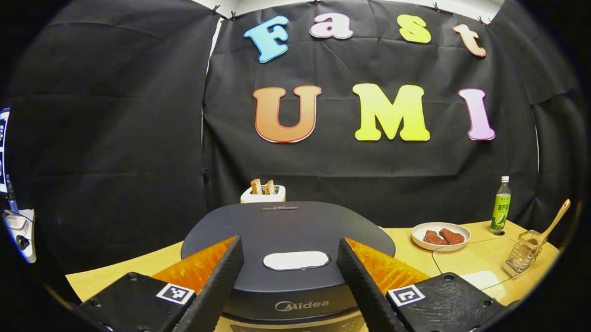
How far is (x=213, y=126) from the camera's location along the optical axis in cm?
92.0

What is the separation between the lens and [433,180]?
0.710m

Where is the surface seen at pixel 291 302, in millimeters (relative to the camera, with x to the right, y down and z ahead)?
(-3, 110, 110)

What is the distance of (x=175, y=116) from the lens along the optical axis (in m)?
0.819

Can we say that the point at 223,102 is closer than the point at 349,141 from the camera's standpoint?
No

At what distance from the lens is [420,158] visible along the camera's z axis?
73.3cm

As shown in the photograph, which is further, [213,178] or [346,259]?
[213,178]

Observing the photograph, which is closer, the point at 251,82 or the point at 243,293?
the point at 243,293

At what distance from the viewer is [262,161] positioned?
869mm

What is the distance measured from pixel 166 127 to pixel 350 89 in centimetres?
87.2

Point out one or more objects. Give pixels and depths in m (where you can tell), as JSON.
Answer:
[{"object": "dark round rice cooker", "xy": [288, 266], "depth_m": 0.139}, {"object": "wooden desk", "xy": [462, 258]}, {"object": "wire chopstick holder", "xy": [522, 253]}]

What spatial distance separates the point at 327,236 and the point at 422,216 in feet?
2.486

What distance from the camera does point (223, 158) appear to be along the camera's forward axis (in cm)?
94.1

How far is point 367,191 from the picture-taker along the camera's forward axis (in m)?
0.784

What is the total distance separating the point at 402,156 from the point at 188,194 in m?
1.008

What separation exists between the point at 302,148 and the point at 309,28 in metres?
0.759

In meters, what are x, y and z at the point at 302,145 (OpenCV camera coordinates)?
(0.029, -0.100, 0.840)

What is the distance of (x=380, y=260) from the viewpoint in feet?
0.353
